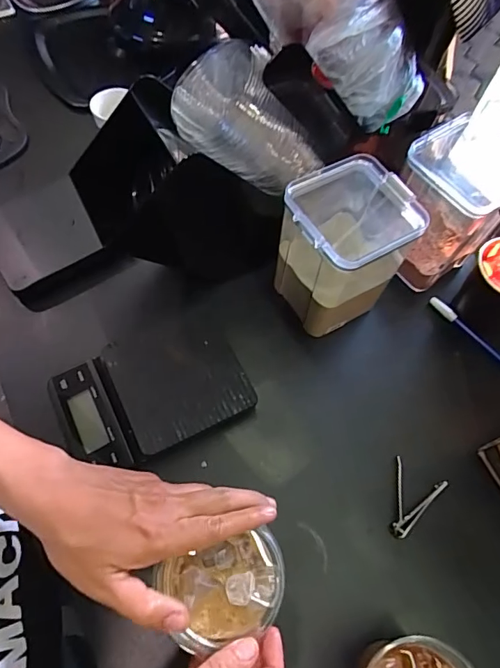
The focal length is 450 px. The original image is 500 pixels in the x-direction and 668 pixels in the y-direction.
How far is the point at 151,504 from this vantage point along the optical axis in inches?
13.61

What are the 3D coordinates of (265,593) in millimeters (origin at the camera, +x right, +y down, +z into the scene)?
(12, 199, 346)

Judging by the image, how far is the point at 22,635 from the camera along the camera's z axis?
373mm

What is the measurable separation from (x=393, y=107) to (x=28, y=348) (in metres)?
0.47

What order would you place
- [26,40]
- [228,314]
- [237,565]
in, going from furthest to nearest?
[26,40] → [228,314] → [237,565]

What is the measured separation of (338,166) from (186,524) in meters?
0.35

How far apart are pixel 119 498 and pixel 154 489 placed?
2.8 cm

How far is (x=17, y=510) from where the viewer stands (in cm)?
32.1

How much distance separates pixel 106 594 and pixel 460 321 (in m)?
0.47

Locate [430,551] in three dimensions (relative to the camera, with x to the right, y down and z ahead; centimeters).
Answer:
(17.8, 21.4, 44.4)

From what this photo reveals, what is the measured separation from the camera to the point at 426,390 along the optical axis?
1.728ft

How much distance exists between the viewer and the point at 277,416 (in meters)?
0.50

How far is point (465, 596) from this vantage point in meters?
0.42

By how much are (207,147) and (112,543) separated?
33.4 centimetres

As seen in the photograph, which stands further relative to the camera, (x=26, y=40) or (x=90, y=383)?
(x=26, y=40)

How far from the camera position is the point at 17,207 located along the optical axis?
568 millimetres

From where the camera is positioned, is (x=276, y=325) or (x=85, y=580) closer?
(x=85, y=580)

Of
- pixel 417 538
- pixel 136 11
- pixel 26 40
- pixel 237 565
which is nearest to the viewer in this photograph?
pixel 237 565

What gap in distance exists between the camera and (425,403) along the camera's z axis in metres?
0.52

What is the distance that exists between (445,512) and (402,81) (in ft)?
1.36

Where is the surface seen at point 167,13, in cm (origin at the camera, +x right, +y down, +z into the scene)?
(-12.3, -47.8, 67.1)

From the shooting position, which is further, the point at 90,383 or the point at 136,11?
the point at 136,11

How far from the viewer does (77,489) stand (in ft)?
1.11
